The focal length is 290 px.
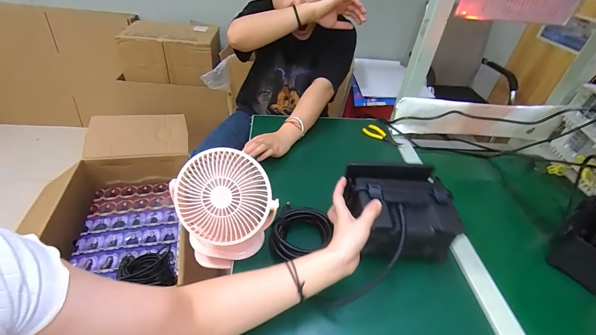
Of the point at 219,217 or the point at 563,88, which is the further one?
the point at 563,88

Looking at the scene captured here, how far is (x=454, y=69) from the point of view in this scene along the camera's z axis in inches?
69.49

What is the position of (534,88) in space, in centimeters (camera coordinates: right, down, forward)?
(146.2, -48.8, 181.3)

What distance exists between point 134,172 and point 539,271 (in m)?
1.51

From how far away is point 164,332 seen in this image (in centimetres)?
31.4

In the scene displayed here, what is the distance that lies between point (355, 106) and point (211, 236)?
1202mm

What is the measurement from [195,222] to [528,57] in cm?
216.6

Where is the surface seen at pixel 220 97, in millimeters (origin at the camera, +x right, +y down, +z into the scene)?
(-412, -374, 1561)

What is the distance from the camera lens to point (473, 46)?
167.8cm

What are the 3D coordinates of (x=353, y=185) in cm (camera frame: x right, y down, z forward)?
(9.7, 3.1, 51.3)

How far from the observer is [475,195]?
1002 millimetres

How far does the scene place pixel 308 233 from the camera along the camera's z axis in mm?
551

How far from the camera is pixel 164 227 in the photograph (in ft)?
3.90

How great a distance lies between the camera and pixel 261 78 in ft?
3.40

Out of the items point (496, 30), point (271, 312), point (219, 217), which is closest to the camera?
point (271, 312)

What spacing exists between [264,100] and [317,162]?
0.40 metres

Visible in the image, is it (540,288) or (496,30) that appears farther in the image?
(496,30)

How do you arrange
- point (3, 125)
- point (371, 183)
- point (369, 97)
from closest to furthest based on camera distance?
point (371, 183) < point (369, 97) < point (3, 125)

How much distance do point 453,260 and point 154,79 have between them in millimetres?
1599

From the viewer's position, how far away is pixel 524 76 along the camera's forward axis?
1.83 m

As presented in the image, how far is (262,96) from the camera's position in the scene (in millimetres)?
1047

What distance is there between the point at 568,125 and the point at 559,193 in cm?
19.7

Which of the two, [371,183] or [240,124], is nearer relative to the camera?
[371,183]
